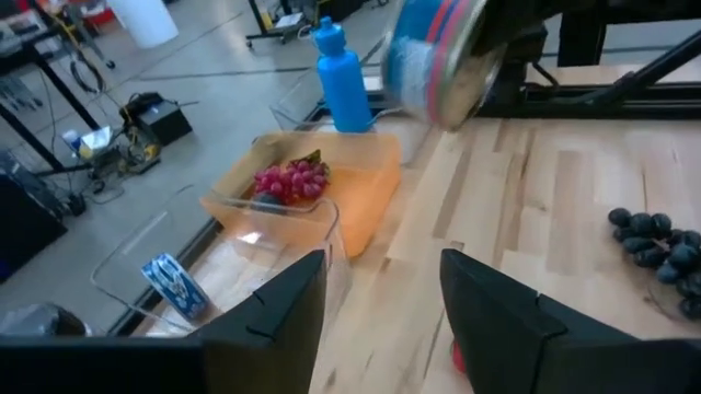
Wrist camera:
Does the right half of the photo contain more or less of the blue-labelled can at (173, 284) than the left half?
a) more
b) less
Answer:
b)
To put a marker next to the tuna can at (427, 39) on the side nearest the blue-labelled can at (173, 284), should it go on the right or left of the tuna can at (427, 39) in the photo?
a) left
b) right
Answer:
a)
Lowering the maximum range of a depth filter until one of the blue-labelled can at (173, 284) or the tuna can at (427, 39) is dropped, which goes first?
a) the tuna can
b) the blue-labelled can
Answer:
b)
